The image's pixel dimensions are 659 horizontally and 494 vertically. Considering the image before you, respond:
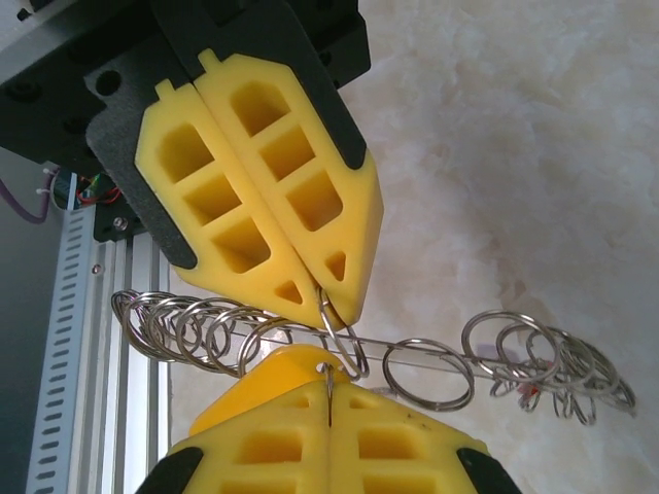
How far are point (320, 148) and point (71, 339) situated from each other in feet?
1.257

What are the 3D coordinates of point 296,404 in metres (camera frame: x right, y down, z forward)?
(-0.007, 0.031, 0.080)

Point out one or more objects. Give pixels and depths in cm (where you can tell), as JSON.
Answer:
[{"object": "keyring", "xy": [472, 388]}, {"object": "orange-yellow key", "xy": [269, 383], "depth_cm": 9.6}]

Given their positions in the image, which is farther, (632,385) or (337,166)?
(632,385)

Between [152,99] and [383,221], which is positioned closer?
[152,99]

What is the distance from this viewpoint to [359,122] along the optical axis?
1.252ft

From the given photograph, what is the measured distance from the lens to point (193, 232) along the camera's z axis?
8.8 centimetres

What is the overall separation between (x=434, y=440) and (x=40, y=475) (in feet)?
1.286

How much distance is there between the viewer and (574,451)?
0.241 m

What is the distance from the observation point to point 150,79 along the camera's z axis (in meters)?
0.087

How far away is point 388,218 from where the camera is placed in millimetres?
334

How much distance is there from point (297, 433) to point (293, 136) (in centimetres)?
5.9

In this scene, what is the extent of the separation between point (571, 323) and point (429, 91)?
234mm

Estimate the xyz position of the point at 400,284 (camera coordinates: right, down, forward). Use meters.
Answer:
(0.054, 0.025, 0.310)

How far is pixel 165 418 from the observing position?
1.039 ft

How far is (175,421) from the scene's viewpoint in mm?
313

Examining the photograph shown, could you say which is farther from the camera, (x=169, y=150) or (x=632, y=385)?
(x=632, y=385)

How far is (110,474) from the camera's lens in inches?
12.19
